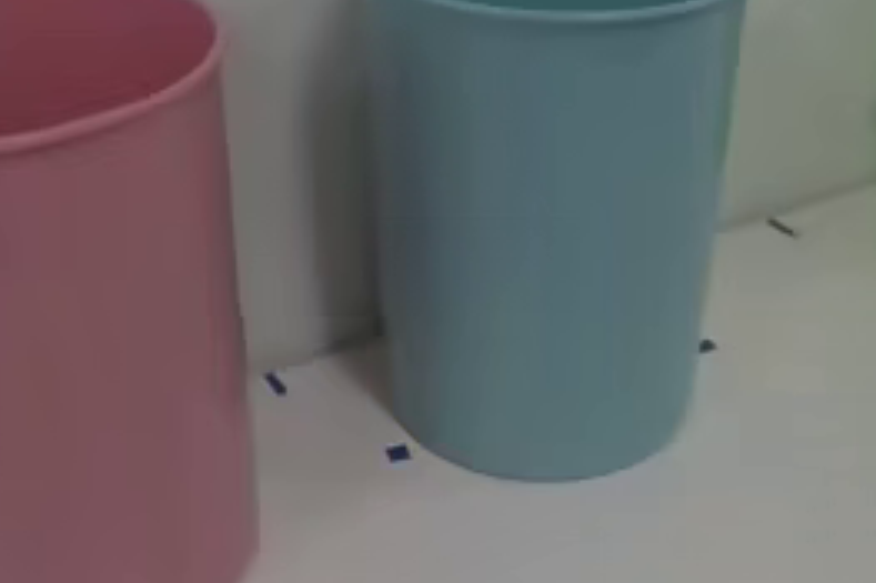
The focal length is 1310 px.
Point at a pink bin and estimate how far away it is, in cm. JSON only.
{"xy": [11, 268], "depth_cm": 39.9}
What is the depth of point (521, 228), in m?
0.525
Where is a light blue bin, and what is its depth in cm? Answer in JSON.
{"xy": [551, 128], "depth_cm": 49.8}
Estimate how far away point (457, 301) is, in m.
0.557
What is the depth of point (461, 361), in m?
0.574
